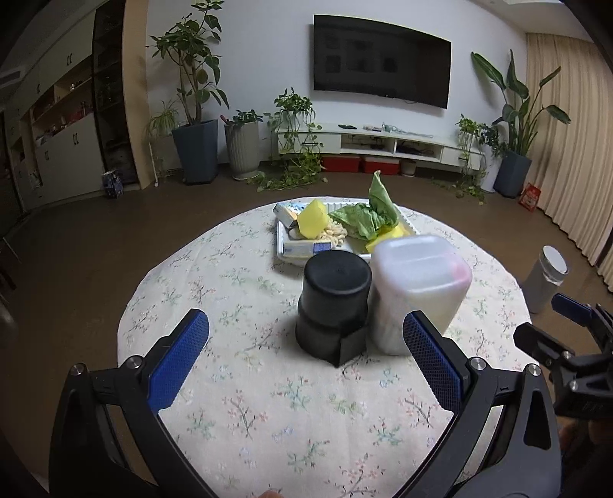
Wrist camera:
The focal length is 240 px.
Query: How far should the jaws open to grab the yellow sponge at pixel (313,220)?
Result: About 62mm, judging by the image.
Query: i need the depth for the floral cloth
Result: Roughly 202mm from the viewpoint.
Query: Give me the depth of the yellow sponge at pixel (313,220).
Result: Roughly 410mm.
